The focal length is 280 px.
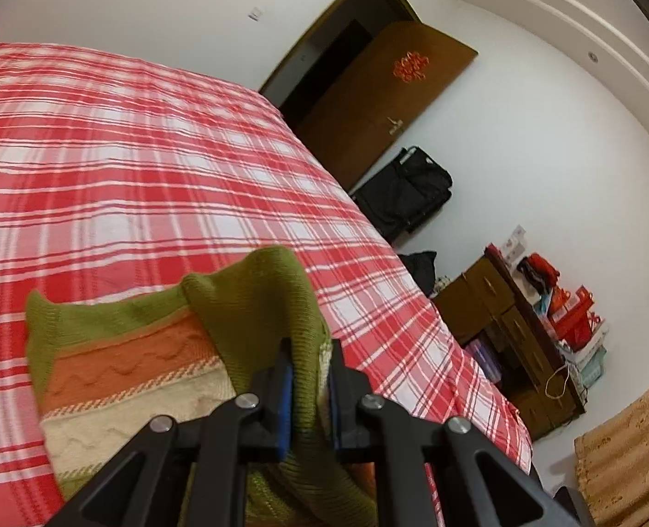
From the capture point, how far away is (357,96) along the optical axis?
7.633ft

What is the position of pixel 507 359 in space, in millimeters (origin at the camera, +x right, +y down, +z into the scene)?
(1108, 557, 1363)

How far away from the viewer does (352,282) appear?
0.503m

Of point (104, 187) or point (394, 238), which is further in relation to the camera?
point (394, 238)

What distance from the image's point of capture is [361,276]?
0.540 meters

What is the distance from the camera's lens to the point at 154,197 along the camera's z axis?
1.007 feet

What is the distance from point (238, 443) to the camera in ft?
0.177

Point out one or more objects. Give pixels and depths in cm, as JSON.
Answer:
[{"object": "black bag", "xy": [407, 192], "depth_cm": 205.9}, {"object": "brown door", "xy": [393, 100], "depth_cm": 211.6}, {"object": "brown dresser", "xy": [504, 330], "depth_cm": 127.2}, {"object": "red-and-white plaid bedspread", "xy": [144, 155], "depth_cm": 34.8}]

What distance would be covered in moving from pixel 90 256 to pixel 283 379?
25.0 cm

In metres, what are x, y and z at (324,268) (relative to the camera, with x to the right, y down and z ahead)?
(0.001, 0.008, 0.474)

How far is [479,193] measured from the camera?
5.952ft

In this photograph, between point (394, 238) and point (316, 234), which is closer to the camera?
point (316, 234)

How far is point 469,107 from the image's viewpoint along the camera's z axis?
1823 mm

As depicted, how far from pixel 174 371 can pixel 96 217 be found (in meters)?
0.215

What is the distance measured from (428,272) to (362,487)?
2020 mm

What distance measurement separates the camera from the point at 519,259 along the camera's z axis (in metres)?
1.499

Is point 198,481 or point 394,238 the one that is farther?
point 394,238

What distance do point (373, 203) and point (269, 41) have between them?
1.549 m
